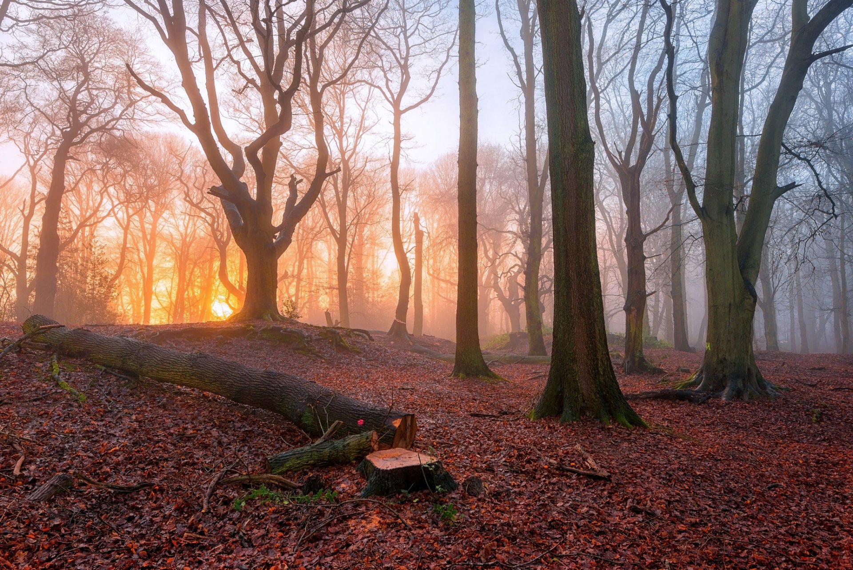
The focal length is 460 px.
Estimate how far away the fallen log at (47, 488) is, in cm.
358.8
